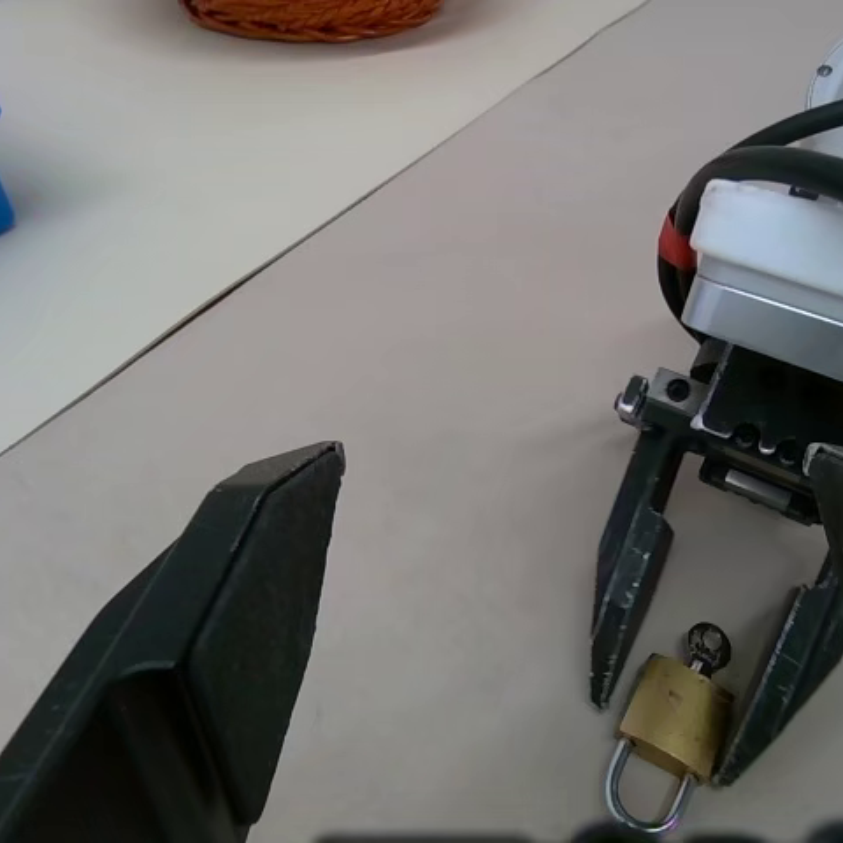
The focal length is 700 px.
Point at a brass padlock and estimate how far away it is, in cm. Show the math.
Position in the image: (677, 719)
Endpoints: (626, 710), (721, 743)
Size in the image = sqrt((721 - 626)**2 + (743 - 710)**2) = 101 px
True size ~ 2.4 cm
Depth = focal length * true size / size in the image = 700 * 2.4 / 101 = 16.6 cm
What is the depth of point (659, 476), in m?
0.18
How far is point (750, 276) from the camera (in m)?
0.13
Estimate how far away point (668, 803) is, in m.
0.16
